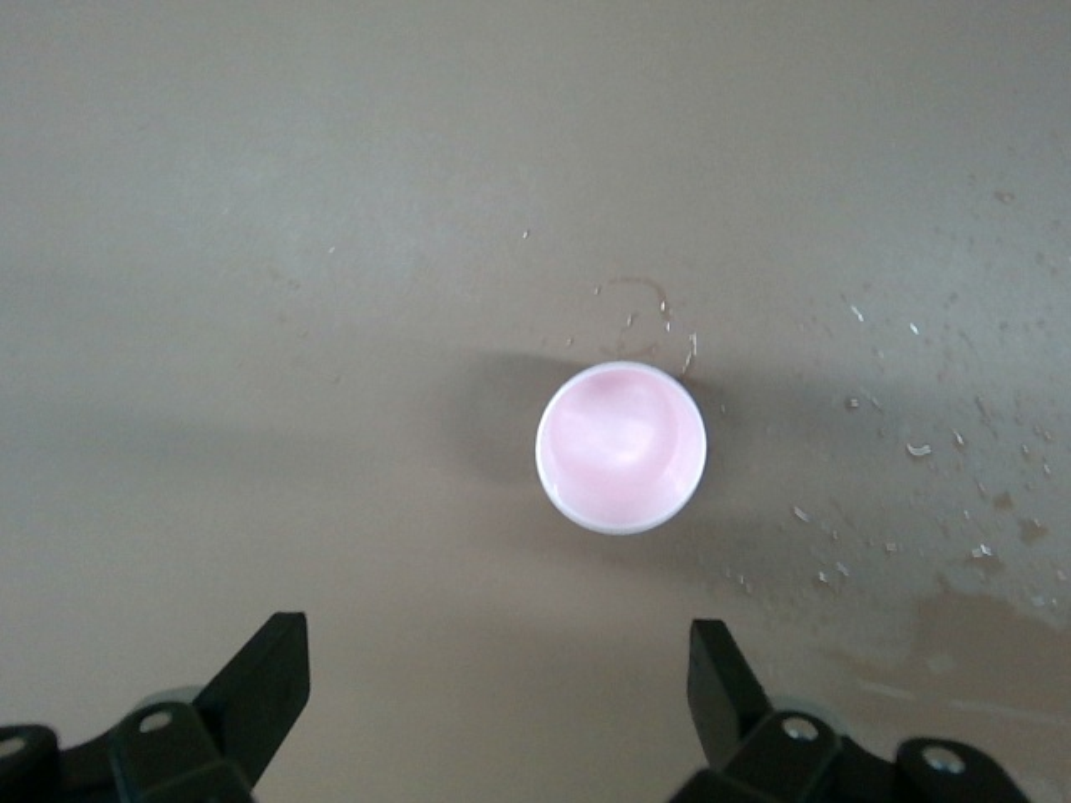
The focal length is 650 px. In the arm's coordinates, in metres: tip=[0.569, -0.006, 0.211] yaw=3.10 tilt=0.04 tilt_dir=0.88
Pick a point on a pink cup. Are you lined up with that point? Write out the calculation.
Pink cup: at (621, 447)
Where the gripper would land: (531, 471)
Error right in the image ≈ 0.049 m
Error up in the image ≈ 0.021 m
Image right, in the arm's axes = (cos(yaw), sin(yaw)) = (cos(3.10), sin(3.10)) = (-0.999, 0.042)
Image up, in the arm's axes = (-sin(yaw), cos(yaw)) = (-0.042, -0.999)
Move = error right × image right + error up × image up = 0.049 × (-0.999, 0.042) + 0.021 × (-0.042, -0.999) = (-0.050, -0.019) m
Target = tip + move = (0.569, -0.006) + (-0.050, -0.019) = (0.519, -0.025) m
Distance to move = √((-0.050)² + (-0.019)²) = 0.053 m
Lined up (within 0.02 m)? 0.053 ≥ 0.02, so no
